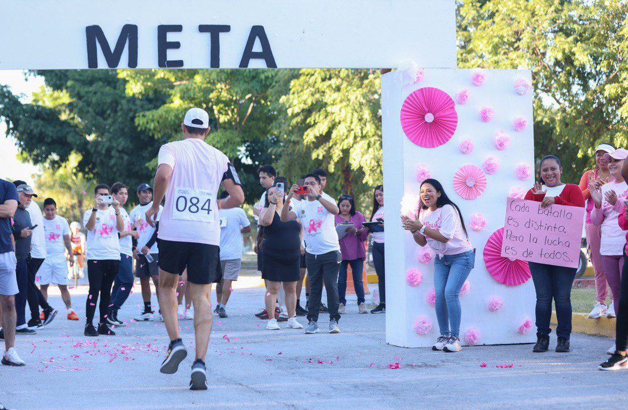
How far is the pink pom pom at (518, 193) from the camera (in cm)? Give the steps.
Edges: (508, 192), (526, 192)
Actual span ≈ 19.1 cm
Span in the image = 526 - 508 = 18 px
Focal length ≈ 1580 px
Distance from the camera = focal length · actual span / span in the image = 1580 · 19.1 / 18 = 1676.6 cm
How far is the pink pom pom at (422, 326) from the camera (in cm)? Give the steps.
Edges: (412, 326), (432, 326)
Actual span ≈ 20.6 cm
Span in the image = 432 - 412 = 20 px
Distance from the camera = focal length · actual span / span in the image = 1580 · 20.6 / 20 = 1627.4 cm
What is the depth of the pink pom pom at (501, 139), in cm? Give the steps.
Edges: (501, 131), (501, 150)
Actual span ≈ 19.9 cm
Span in the image = 150 - 131 = 19 px
Distance from the camera = focal length · actual span / span in the image = 1580 · 19.9 / 19 = 1654.8 cm
